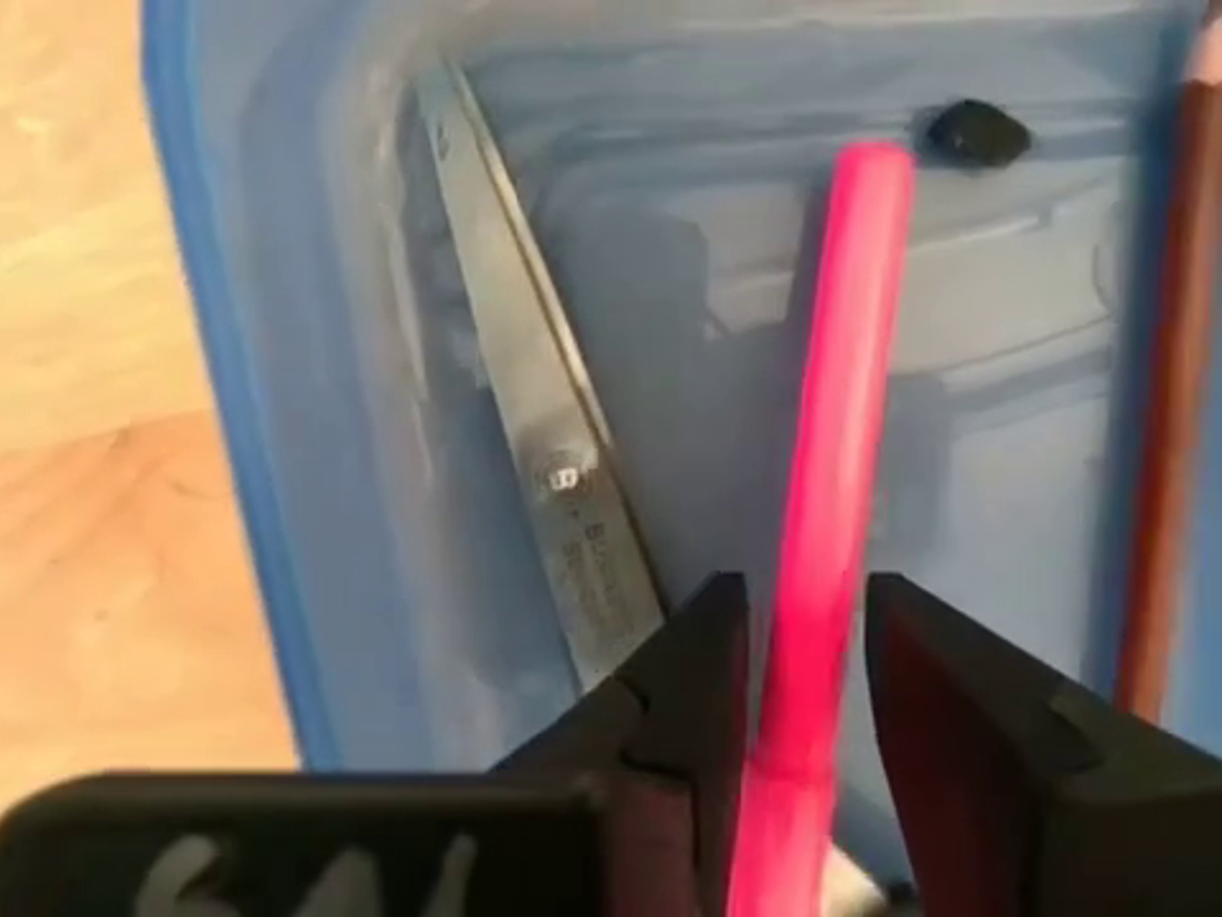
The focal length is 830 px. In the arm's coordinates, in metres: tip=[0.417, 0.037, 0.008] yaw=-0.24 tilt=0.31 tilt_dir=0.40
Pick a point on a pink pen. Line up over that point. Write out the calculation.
Pink pen: at (826, 436)
Where the gripper would land: (806, 601)
Gap right in the image ≈ 0.001 m
Gap up in the image ≈ 0.023 m
Image right, in the arm's axes = (cos(yaw), sin(yaw)) = (cos(-0.24), sin(-0.24)) = (0.971, -0.238)
Image up, in the arm's axes = (-sin(yaw), cos(yaw)) = (0.238, 0.971)
Move = gap right · image right + gap up · image up = 0.001 · (0.971, -0.238) + 0.023 · (0.238, 0.971) = (0.006, 0.022) m
Goal = tip + move = (0.417, 0.037) + (0.006, 0.022) = (0.423, 0.059) m
Distance to move = √(0.006² + 0.022²) = 0.023 m
Lined up before moving (within 0.02 m)? 0.023 ≥ 0.02, so no
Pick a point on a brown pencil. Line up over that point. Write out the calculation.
Brown pencil: at (1169, 383)
Where the gripper would land: (806, 601)
Gap right in the image ≈ 0.051 m
Gap up in the image ≈ 0.028 m
Image right, in the arm's axes = (cos(yaw), sin(yaw)) = (cos(-0.24), sin(-0.24)) = (0.971, -0.238)
Image up, in the arm's axes = (-sin(yaw), cos(yaw)) = (0.238, 0.971)
Move = gap right · image right + gap up · image up = 0.051 · (0.971, -0.238) + 0.028 · (0.238, 0.971) = (0.056, 0.015) m
Goal = tip + move = (0.417, 0.037) + (0.056, 0.015) = (0.473, 0.052) m
Distance to move = √(0.056² + 0.015²) = 0.058 m
Lined up before moving (within 0.02 m)? 0.058 ≥ 0.02, so no
